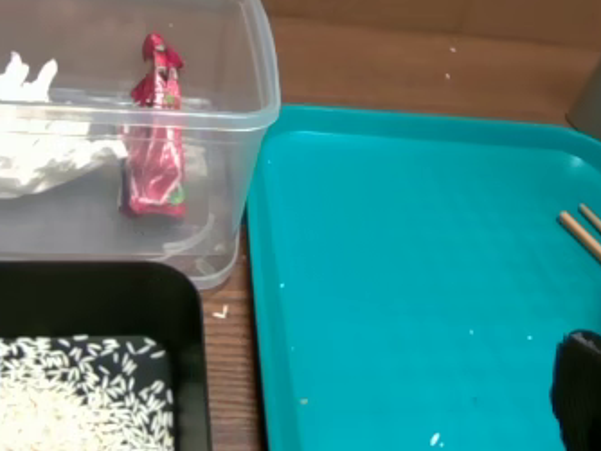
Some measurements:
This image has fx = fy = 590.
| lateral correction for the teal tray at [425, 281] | Right |
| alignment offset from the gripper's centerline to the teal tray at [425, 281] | Right 85 mm, down 143 mm |
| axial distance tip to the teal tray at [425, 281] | 195 mm |
